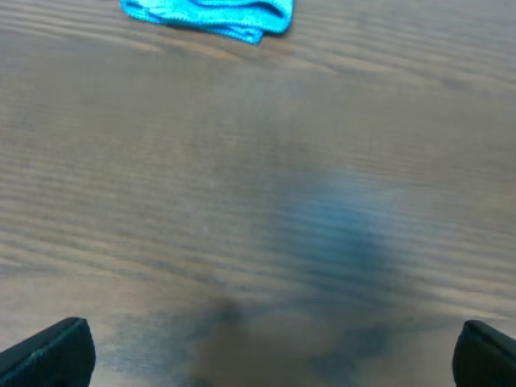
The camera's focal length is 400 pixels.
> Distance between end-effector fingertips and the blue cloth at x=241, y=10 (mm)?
284 millimetres
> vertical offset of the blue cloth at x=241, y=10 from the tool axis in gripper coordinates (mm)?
70 millimetres up
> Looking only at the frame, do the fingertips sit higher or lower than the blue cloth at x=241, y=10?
lower
